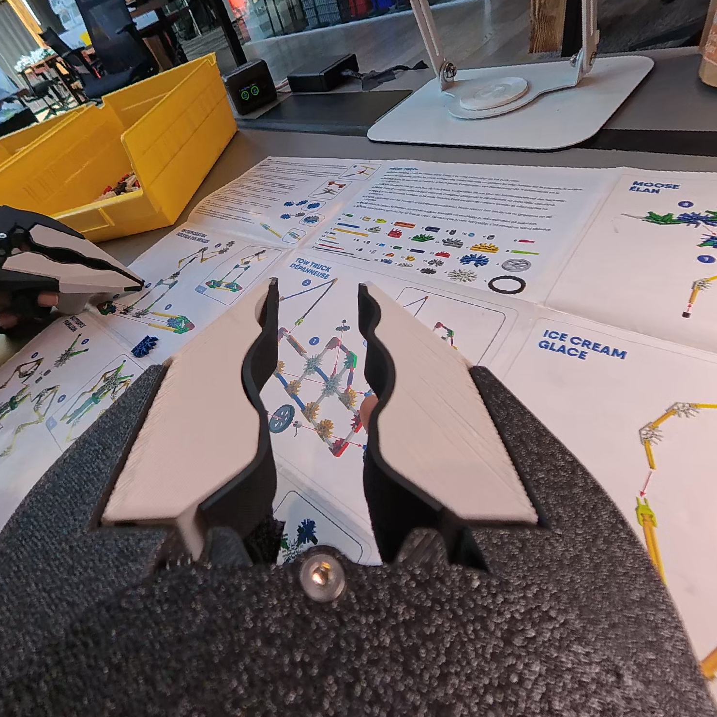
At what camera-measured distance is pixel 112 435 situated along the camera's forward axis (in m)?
0.074

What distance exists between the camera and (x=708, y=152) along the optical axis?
26.4 centimetres

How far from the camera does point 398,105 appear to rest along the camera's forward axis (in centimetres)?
44.6

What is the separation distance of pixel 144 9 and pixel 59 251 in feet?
12.674

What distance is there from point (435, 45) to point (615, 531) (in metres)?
0.483

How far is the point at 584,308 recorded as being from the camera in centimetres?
21.4

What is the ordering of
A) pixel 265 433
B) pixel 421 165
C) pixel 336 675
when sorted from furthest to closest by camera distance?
pixel 421 165 → pixel 265 433 → pixel 336 675

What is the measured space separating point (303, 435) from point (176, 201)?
35.6 centimetres

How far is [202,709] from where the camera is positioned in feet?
0.140

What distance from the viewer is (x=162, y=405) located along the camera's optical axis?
0.081m

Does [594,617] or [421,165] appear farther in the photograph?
[421,165]

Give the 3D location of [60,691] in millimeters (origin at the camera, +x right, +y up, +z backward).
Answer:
(-33, -36, -42)

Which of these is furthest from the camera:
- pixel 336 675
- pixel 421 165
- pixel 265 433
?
pixel 421 165

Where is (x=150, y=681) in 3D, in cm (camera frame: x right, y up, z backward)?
(-2.3, -3.5, -4.4)

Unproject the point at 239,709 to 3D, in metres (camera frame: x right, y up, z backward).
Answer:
(-0.013, -0.037, -0.043)

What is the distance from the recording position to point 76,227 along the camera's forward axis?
0.405 m

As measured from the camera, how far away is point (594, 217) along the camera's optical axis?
25.3 cm

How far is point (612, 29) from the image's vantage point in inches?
80.47

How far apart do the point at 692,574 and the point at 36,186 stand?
0.663 metres

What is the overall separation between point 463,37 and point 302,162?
316.0cm

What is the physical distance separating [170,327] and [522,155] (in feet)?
1.037

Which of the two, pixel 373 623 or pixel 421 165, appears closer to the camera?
pixel 373 623

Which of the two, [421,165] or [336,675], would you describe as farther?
[421,165]
